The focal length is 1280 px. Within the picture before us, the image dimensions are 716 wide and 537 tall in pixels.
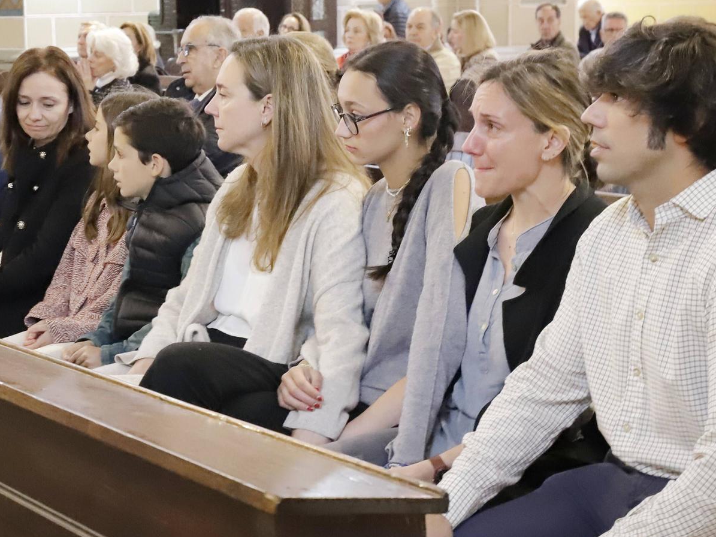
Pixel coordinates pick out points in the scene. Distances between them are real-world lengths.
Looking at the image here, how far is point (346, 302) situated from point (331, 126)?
0.43 metres

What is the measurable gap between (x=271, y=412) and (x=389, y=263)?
1.30 feet

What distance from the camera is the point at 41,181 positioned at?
372 cm

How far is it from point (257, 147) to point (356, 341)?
559 mm

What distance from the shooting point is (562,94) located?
2.27 m

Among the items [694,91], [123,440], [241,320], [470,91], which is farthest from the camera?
[470,91]

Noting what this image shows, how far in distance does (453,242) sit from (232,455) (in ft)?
3.68

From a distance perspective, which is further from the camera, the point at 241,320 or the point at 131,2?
the point at 131,2

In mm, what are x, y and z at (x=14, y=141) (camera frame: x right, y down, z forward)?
(-1016, -375, 3744)

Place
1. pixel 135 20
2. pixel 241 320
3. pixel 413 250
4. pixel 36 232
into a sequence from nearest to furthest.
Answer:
pixel 413 250 → pixel 241 320 → pixel 36 232 → pixel 135 20

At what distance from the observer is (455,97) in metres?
4.78

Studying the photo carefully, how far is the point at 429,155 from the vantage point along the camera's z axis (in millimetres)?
2625

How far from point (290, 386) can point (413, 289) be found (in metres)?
0.33

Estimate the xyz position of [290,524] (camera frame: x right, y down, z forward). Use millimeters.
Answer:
(-68, 261, 1300)

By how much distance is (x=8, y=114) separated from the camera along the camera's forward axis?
3.71 metres

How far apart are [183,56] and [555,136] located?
2977 mm

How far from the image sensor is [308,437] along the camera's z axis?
2552 millimetres

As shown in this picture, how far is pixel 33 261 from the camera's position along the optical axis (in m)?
3.64

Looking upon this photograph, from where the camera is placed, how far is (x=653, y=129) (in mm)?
1830

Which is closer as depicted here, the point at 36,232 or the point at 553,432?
the point at 553,432

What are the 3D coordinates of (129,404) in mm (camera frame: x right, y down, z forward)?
(-287, 170, 1596)

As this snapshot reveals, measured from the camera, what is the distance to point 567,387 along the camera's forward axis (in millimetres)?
2028

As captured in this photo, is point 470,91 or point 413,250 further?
point 470,91
